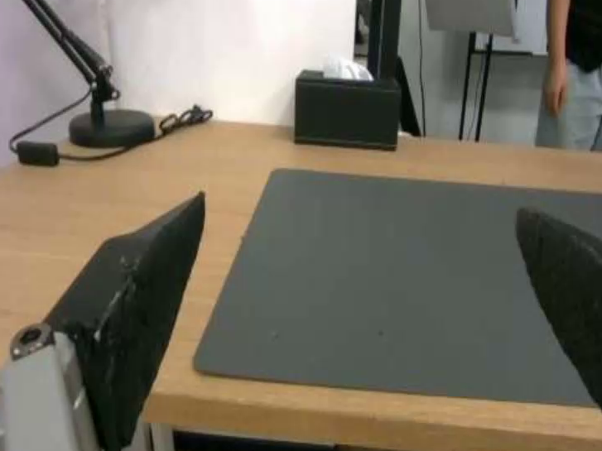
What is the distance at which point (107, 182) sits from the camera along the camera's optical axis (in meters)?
0.590

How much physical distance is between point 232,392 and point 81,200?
0.360m

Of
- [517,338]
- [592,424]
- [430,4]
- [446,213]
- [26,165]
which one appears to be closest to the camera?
[592,424]

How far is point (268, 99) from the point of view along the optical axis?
88.5 cm

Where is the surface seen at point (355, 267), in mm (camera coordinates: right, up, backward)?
(57, -32, -410)

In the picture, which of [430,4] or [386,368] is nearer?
[386,368]

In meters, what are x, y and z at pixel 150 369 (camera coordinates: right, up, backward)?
(-0.036, -0.026, -0.098)

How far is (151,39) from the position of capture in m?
0.876

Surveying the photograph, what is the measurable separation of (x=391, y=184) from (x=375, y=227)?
139 mm

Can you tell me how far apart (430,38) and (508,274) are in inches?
110.12

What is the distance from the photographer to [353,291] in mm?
378

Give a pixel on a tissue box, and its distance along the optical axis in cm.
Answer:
(347, 108), 74.3 cm

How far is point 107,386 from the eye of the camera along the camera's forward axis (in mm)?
81

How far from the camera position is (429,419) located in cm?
26.6

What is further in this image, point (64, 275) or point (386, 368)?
point (64, 275)

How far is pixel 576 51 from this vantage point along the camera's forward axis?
1615 mm

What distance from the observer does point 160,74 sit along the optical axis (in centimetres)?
89.5

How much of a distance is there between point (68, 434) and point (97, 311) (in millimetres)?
22
